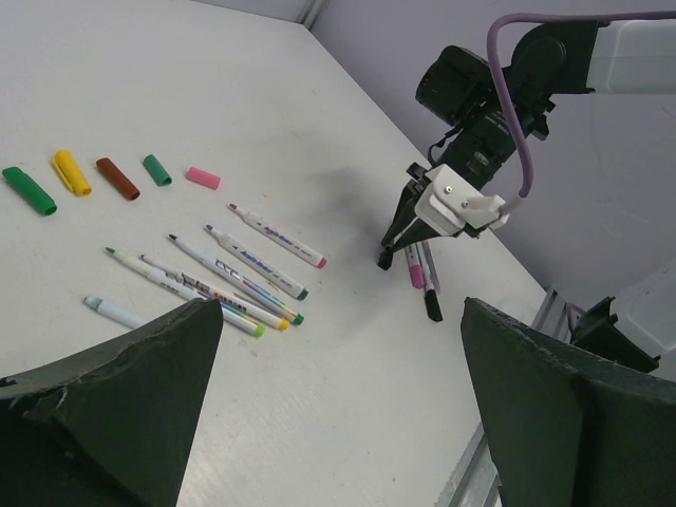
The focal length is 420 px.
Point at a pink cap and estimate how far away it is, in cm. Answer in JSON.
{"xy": [204, 177], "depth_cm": 40.5}
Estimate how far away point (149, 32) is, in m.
0.517
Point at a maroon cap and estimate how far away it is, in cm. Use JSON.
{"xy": [117, 179], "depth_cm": 34.7}
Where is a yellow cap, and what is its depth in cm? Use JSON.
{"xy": [71, 171], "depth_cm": 32.6}
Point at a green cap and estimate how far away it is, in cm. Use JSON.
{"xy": [29, 190], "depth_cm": 29.8}
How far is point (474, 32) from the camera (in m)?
0.700
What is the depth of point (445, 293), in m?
0.536
